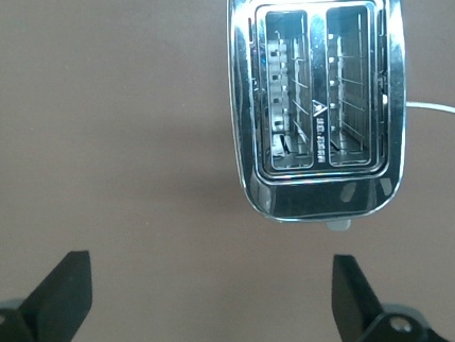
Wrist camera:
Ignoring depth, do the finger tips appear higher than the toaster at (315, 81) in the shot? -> no
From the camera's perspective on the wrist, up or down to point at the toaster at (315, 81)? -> up
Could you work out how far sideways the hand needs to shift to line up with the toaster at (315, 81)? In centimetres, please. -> right by 7.8
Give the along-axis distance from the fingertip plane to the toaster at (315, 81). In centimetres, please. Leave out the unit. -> 21.1
